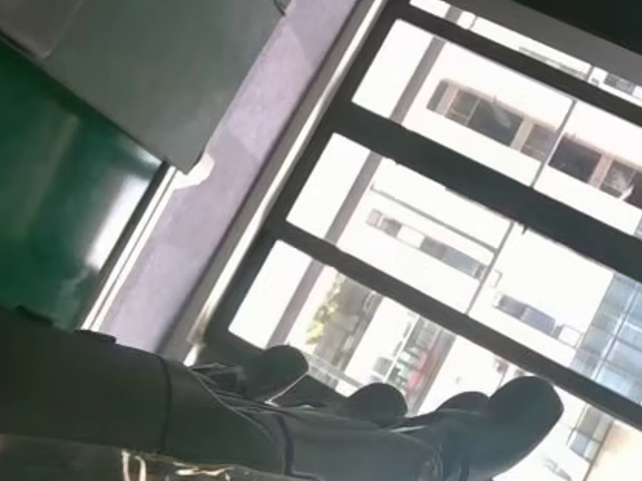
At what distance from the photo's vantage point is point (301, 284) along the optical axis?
293.6cm

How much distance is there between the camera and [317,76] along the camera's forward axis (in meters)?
2.716

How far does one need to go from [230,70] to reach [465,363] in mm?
2155

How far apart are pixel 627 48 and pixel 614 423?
7.904 feet

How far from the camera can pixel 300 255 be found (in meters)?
2.959

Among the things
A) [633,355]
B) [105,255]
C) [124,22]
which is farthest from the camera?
[633,355]

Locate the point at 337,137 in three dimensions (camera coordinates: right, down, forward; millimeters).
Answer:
(80, -467, 3020)

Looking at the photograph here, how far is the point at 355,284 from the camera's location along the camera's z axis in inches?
113.67

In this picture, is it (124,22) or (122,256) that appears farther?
(122,256)

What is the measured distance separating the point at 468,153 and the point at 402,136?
0.307m

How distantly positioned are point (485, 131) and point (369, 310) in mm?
927

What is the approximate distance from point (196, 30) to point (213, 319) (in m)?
2.289

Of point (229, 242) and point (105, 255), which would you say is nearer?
point (105, 255)

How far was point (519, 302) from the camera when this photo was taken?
2674mm

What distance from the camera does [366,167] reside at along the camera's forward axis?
116.53 inches

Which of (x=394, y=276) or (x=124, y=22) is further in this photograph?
(x=394, y=276)

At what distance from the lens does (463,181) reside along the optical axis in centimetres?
283.9

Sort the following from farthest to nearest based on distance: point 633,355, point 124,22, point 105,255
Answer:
point 633,355
point 105,255
point 124,22

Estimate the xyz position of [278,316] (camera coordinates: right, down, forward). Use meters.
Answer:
(-0.177, 0.331, 2.923)

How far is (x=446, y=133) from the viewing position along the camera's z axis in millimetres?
2893

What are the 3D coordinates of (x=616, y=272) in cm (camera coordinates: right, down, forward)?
(119.0, 12.7, 257.5)

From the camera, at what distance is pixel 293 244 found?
2975 millimetres

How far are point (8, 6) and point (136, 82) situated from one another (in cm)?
20.9
